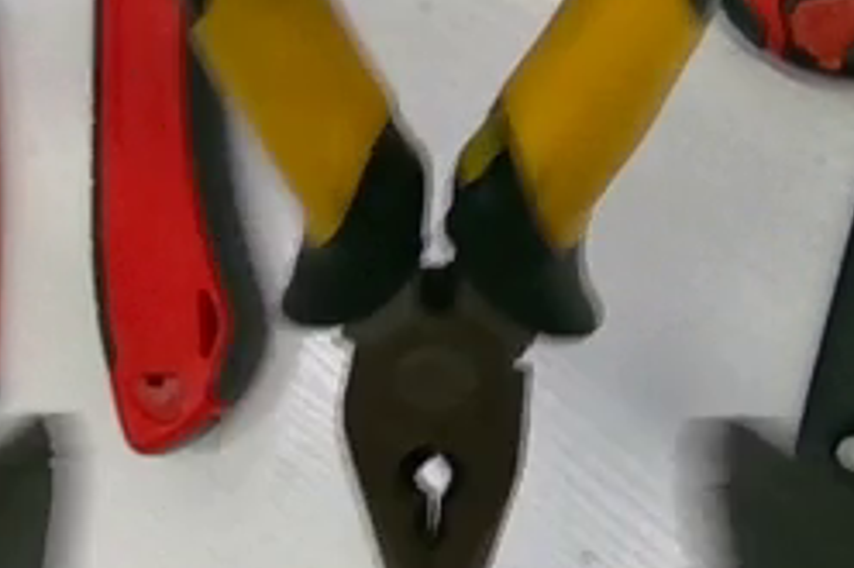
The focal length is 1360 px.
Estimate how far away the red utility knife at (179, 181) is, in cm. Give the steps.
Physical size ≈ 3.3 cm
Edge pixels: (94, 199), (229, 172)
Size in pixels = √((229 − 94)² + (199 − 172)²) = 138 px
Depth = focal length × physical size ÷ size in pixels = 1360 × 3.3 ÷ 138 = 32.5 cm
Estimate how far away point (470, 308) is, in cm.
13.8
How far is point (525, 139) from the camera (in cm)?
12.6
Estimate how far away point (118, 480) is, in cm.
34.1
